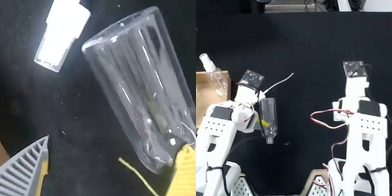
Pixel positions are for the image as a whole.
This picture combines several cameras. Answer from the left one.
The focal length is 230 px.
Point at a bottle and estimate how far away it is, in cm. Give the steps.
Location: (147, 88)
Endpoints: (111, 107), (184, 78)
Apparent span = sqrt((184 - 111)^2 + (107 - 78)^2) = 79 px
Actual span: about 5.3 cm
Distance = focal length * actual span / apparent span = 230 * 5.3 / 79 = 15.4 cm
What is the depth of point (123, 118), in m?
0.164
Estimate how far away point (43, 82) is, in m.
0.167
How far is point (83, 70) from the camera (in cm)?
16.3
